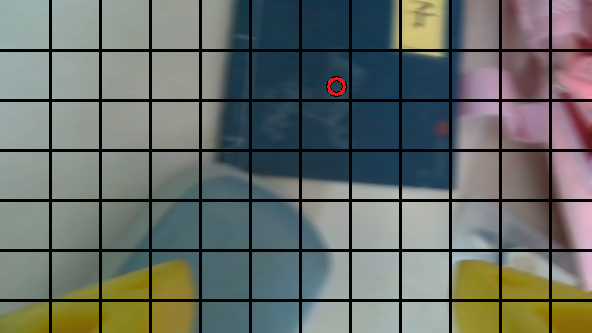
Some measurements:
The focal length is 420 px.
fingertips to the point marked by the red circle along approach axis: 134 mm
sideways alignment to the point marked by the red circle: right: 8 mm
